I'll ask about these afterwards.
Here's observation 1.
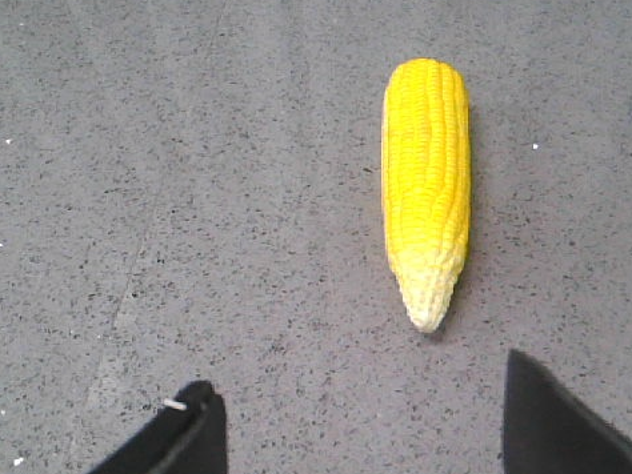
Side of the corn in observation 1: right.
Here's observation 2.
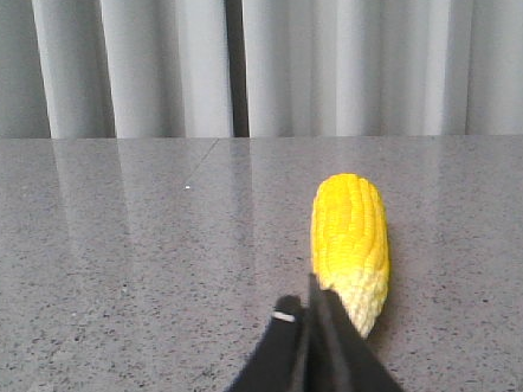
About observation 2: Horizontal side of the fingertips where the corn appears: right
